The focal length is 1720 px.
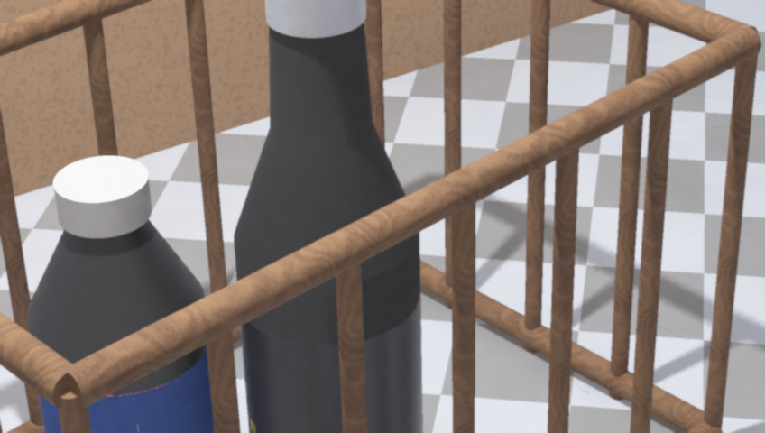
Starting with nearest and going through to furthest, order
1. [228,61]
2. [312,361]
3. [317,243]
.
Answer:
[317,243], [312,361], [228,61]

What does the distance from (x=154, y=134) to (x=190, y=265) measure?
114 mm

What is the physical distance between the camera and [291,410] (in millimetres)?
557

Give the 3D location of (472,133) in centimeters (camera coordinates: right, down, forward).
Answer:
(4.7, -4.3, 90.2)

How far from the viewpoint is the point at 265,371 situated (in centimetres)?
55.6

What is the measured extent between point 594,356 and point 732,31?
6.88 inches

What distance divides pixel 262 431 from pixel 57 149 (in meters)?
0.328

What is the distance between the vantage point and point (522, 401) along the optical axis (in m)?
0.703

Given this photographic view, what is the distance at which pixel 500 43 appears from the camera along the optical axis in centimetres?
99.5

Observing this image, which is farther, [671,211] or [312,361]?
[671,211]

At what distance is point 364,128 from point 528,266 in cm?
20.2

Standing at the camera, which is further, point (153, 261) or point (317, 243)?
point (153, 261)

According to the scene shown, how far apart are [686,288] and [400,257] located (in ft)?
0.878

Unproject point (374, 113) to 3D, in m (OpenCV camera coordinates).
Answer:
(-0.003, -0.045, 0.750)

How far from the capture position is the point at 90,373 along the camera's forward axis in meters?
0.423

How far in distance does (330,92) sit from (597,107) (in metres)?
0.086

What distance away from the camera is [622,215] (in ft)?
2.159

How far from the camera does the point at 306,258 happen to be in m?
0.465

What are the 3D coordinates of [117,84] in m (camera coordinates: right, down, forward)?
(-0.133, -0.066, 0.862)

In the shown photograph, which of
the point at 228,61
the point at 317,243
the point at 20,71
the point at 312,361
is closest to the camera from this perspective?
the point at 317,243

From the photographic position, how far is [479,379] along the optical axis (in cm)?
71.7

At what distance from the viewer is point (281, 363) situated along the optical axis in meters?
0.549
